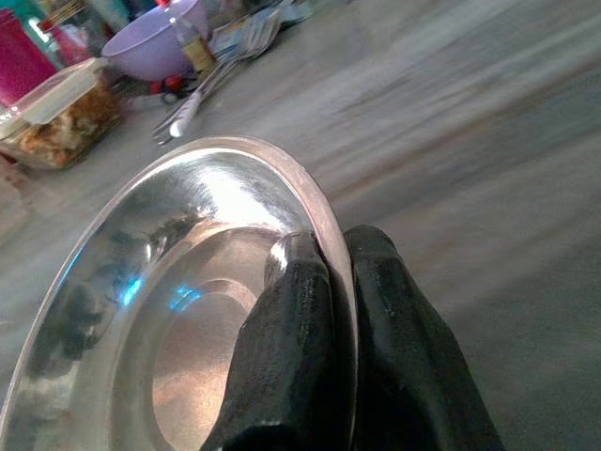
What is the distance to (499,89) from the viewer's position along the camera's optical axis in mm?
176

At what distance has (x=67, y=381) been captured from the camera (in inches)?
5.95

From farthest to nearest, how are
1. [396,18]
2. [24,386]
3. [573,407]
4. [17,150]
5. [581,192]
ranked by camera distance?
1. [17,150]
2. [396,18]
3. [24,386]
4. [581,192]
5. [573,407]

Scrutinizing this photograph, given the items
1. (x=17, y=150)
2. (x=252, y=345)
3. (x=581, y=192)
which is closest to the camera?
(x=252, y=345)

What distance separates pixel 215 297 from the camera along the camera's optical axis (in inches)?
5.94

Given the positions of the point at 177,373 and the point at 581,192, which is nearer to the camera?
the point at 581,192

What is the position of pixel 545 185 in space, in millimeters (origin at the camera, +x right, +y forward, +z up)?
(83, 128, 12)

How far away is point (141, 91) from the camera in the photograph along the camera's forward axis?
1.449ft

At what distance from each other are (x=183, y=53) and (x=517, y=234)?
396 mm

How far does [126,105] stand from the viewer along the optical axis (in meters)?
0.445

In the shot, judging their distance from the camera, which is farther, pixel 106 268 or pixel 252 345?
pixel 106 268

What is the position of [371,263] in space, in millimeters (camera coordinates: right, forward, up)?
(14, 75, -9)

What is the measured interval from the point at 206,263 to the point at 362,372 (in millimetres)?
110

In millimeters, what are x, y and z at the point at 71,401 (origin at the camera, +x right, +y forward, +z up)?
(-90, 149, -71)

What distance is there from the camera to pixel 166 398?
0.140 metres

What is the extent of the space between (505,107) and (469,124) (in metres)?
0.016

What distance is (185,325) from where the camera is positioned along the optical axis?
0.502 ft

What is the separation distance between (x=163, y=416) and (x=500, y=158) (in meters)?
0.158

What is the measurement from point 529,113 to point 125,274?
0.184 m

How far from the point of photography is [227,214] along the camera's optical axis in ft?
0.521

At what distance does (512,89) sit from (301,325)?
16.4 cm

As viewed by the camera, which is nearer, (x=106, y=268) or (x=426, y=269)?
(x=426, y=269)

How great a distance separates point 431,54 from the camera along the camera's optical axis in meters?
0.228
